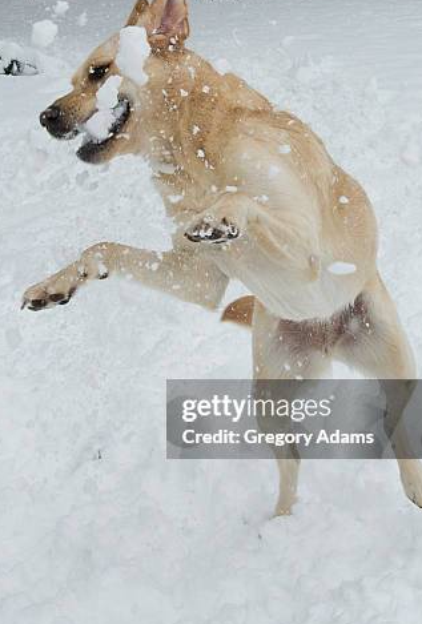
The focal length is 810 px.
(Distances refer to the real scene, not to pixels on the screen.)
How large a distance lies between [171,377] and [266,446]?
2.37 ft

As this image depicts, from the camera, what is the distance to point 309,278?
8.61 feet

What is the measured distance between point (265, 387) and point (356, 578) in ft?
2.57

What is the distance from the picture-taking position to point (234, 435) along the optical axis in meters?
3.88

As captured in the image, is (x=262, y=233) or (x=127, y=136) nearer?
(x=262, y=233)

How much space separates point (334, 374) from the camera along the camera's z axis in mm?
4113

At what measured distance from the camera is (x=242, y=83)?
2.92 meters

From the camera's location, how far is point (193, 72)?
2.80m

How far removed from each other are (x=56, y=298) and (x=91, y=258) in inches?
8.1

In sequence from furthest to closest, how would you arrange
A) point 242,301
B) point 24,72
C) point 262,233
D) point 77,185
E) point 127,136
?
1. point 24,72
2. point 77,185
3. point 242,301
4. point 127,136
5. point 262,233

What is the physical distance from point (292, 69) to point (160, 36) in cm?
463

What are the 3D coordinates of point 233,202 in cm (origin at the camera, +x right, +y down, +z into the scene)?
(6, -31, 227)

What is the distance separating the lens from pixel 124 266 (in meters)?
2.90

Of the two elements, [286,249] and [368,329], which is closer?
[286,249]

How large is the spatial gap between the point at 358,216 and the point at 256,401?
851 millimetres

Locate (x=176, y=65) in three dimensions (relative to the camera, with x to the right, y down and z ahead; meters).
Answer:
(-0.12, -0.86, 2.79)

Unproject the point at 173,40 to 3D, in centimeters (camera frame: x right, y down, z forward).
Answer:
(-13, -95, 282)

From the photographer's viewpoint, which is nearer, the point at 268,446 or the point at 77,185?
the point at 268,446

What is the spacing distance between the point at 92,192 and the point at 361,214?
3000 millimetres

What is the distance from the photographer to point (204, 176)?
8.96ft

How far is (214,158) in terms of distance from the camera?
268 cm

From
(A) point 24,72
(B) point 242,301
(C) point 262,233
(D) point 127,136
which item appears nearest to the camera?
(C) point 262,233

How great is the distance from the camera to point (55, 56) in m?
8.02
